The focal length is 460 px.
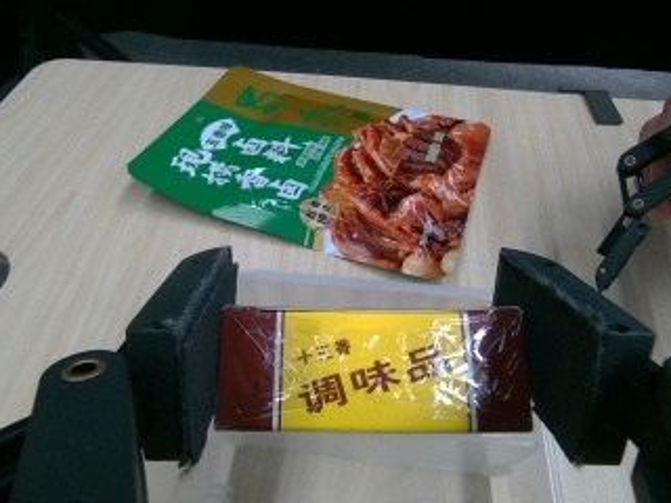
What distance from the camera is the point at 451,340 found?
8.8 cm

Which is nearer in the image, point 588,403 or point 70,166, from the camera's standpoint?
point 588,403

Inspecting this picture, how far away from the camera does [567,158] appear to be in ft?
1.152

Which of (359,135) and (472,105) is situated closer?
(359,135)

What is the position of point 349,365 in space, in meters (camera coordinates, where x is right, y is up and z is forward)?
(0.002, -0.021, 0.085)

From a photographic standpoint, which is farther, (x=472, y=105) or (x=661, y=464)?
(x=472, y=105)

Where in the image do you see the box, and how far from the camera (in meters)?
(374, 369), 0.085 meters

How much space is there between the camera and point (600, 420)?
7.0 cm

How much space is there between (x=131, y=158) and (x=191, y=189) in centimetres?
7.6

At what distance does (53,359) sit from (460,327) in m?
0.248

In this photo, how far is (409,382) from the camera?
0.280ft

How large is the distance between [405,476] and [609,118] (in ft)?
1.085

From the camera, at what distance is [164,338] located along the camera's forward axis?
0.212 feet

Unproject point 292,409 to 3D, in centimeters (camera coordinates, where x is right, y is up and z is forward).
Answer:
(-0.8, -2.9, 8.4)

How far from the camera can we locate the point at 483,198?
32.5 cm

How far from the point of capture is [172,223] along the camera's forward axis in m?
0.310

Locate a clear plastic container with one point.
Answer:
(353, 286)

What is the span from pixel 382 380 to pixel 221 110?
32.8 cm

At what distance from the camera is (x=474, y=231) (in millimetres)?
307
